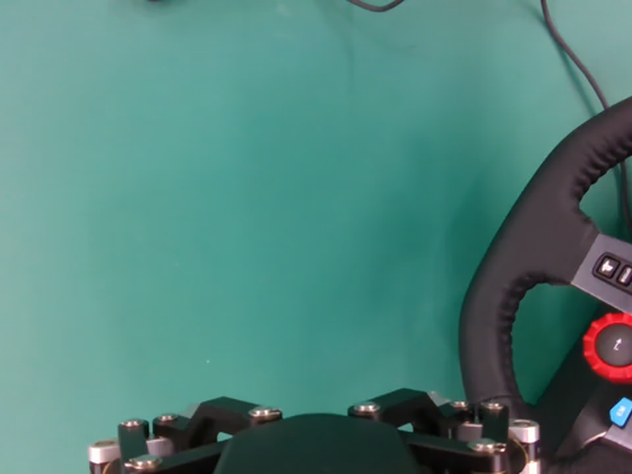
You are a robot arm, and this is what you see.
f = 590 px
how far away is pixel (450,312) from pixel (175,120)
(in millimetres)
Answer:
The real-world distance between pixel (175,120) and pixel (450,312) is approximately 249 mm.
So how far away from us is pixel (483,138) in this picture? (in millimetres)
Answer:
The picture puts pixel (483,138) at a depth of 443 mm.
How far does pixel (215,298) sit from pixel (583,445)? (in millimetres)
Answer:
Measured in 3D, the distance from pixel (583,445) to pixel (215,298) is 262 mm.
What depth would a depth sensor at the camera report for pixel (583,445)? (in millimetres)
Answer:
Along the camera's viewing axis, pixel (583,445) is 297 mm out.
Please tell me the depth of pixel (553,235) as seen from the camera. (in millimetres)
Answer:
The camera's distance to pixel (553,235) comes out to 337 mm.
depth of pixel (425,302)
(in millimetres)
Answer:
Pixel (425,302) has a depth from the camera of 441 mm.
Pixel (175,120) is how far from the camera? (in millimetres)
Answer:
From the look of it, pixel (175,120) is 443 mm from the camera.
Estimate depth: pixel (450,312). (in millimetres)
Answer:
Along the camera's viewing axis, pixel (450,312) is 441 mm out.
